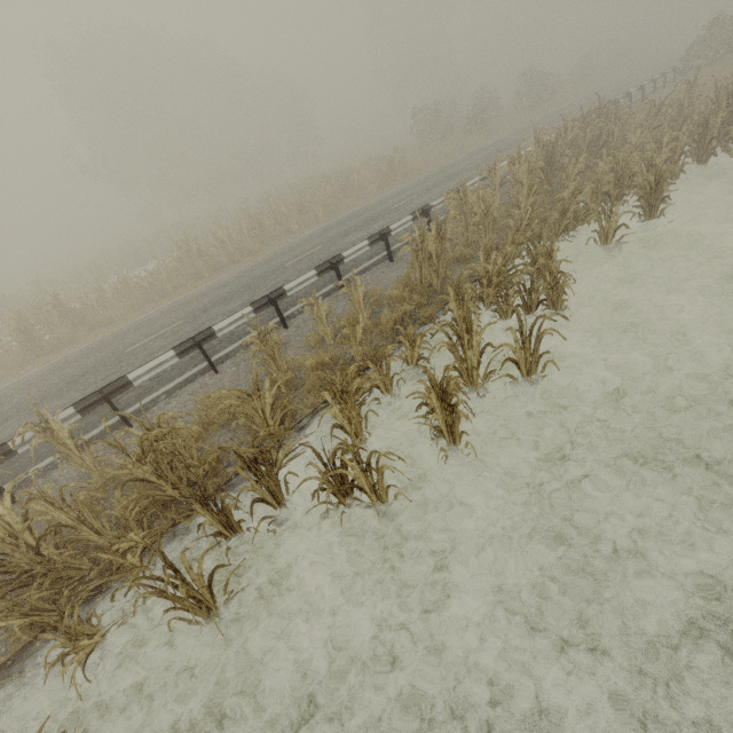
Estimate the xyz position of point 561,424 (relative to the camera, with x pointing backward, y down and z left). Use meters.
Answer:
(-5.46, 0.86, -2.91)

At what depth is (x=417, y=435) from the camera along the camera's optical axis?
6113 millimetres

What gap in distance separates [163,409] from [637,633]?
816 centimetres

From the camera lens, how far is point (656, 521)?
13.2ft

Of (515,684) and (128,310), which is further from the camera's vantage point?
(128,310)

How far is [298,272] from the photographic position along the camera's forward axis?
12.2m

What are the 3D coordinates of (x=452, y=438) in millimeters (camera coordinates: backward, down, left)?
(-4992, 975, -1178)

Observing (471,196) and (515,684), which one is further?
(471,196)

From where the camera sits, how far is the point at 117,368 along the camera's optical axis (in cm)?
973

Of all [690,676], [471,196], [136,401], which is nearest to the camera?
[690,676]

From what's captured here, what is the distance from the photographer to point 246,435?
620cm

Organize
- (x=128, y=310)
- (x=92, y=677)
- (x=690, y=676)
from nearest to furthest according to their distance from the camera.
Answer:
(x=690, y=676), (x=92, y=677), (x=128, y=310)

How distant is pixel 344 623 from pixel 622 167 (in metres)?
12.8

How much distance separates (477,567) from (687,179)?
44.6 feet

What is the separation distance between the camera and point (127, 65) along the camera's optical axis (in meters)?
33.7

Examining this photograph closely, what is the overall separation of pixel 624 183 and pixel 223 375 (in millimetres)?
11380

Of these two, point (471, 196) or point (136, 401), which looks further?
point (471, 196)

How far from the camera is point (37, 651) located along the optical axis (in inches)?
172

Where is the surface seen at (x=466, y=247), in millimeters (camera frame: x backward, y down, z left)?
(-9984, -3229, -2730)

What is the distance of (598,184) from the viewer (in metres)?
9.88

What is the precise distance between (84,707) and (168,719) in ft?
3.92

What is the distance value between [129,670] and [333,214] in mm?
20332

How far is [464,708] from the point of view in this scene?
3.26 m
